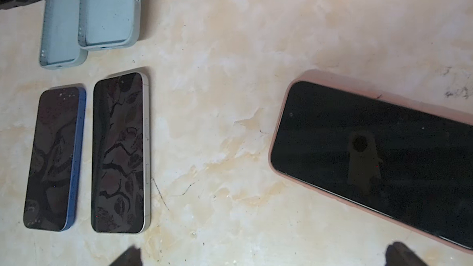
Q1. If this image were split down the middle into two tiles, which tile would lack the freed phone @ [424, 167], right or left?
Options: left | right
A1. left

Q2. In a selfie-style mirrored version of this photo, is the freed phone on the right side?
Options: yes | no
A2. no

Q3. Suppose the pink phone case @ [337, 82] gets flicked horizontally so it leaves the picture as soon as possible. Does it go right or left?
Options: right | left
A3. right

